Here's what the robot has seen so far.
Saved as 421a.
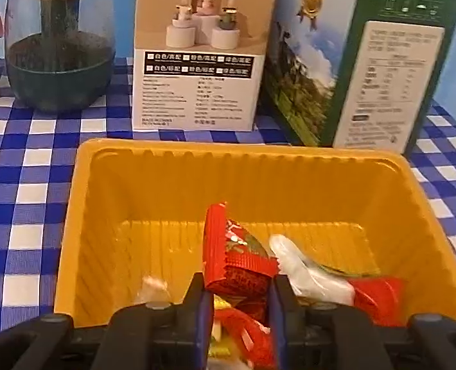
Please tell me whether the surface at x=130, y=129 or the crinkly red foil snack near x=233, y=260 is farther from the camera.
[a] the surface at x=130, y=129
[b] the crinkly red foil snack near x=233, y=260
a
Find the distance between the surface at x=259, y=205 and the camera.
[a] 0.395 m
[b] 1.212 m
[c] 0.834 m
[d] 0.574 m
a
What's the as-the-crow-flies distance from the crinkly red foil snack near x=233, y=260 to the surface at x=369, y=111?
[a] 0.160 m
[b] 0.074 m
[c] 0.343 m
c
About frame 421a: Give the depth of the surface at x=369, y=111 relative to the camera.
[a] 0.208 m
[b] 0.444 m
b
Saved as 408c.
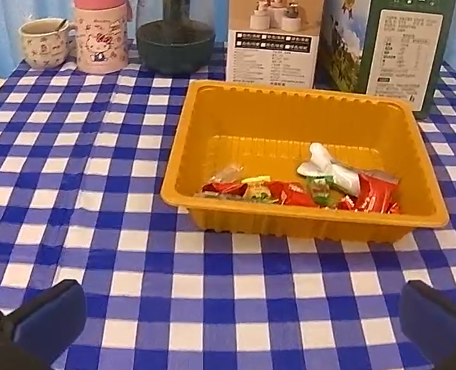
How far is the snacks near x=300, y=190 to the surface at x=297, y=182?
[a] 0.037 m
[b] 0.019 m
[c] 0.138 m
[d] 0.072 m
a
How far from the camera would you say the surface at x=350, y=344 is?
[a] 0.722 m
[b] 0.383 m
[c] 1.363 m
b
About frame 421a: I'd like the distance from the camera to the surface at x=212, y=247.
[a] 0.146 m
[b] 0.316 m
a
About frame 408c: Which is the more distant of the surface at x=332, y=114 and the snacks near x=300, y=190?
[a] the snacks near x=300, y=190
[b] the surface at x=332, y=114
b
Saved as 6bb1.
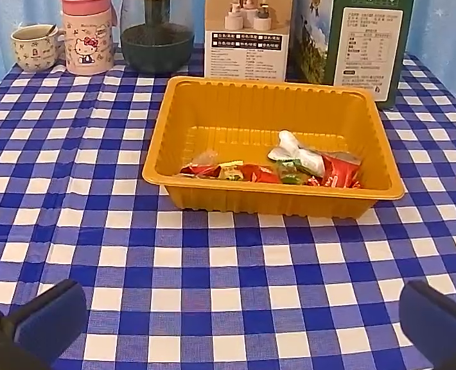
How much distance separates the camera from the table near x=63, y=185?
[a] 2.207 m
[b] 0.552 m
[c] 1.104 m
b
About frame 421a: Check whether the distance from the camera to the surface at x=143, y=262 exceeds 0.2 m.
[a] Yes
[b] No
a
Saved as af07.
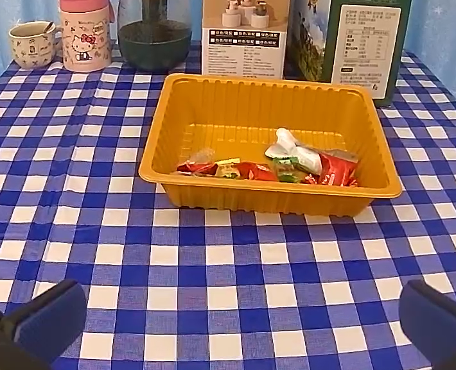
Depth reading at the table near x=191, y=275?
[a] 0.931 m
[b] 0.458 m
b
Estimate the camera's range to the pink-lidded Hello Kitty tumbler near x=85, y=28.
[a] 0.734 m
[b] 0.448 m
a
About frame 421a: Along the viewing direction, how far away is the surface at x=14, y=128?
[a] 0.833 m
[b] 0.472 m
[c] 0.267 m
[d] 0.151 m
b
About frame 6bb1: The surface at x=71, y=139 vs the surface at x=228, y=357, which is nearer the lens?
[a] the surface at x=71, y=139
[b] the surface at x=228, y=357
b
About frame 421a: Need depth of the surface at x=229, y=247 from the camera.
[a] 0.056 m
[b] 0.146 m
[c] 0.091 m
b
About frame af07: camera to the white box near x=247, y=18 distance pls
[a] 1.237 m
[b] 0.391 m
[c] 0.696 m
c
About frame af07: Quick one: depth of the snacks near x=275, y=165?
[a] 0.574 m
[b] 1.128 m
a
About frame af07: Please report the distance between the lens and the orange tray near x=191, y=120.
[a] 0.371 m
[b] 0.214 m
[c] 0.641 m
c
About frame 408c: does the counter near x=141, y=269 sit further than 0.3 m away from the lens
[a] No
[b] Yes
b
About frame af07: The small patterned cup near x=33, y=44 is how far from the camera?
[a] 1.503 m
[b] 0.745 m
b
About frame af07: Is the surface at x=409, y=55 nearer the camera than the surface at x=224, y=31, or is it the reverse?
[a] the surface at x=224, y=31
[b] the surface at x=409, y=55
a
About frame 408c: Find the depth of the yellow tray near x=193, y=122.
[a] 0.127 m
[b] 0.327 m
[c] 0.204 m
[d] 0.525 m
d
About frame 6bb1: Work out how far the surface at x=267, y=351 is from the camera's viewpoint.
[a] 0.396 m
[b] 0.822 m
a
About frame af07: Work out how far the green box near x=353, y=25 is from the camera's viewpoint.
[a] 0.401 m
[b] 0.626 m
b
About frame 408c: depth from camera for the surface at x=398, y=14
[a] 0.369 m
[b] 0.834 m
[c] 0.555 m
c
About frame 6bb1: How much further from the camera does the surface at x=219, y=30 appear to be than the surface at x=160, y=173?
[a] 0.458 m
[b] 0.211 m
b
